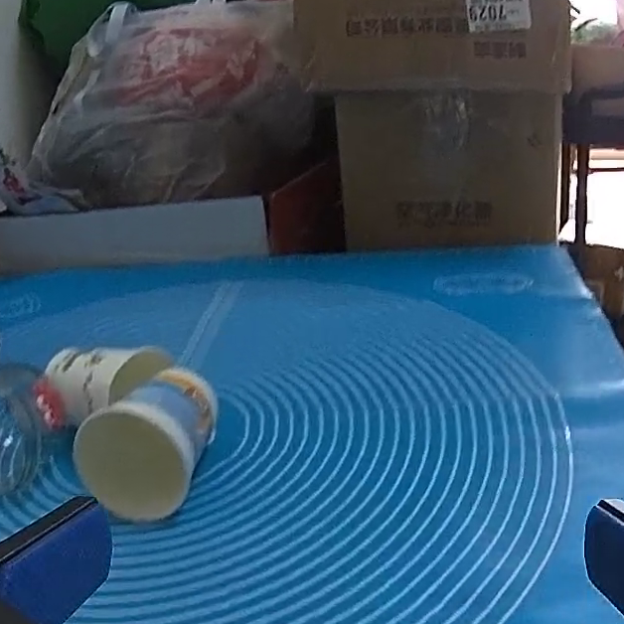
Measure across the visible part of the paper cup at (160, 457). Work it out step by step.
Physical span ~ 6.3 cm
Edges: (123, 398), (185, 496)
Apparent span = sqrt((185 - 123)**2 + (496 - 398)**2) = 116 px
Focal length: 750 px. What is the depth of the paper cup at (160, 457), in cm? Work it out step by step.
Distance = focal length * physical span / apparent span = 750 * 6.3 / 116 = 40.7 cm
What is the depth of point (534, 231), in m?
0.808
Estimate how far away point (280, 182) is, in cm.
87.6
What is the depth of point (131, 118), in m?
0.814
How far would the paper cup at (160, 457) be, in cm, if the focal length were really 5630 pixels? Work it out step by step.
Distance = focal length * physical span / apparent span = 5630 * 6.3 / 116 = 305.8 cm
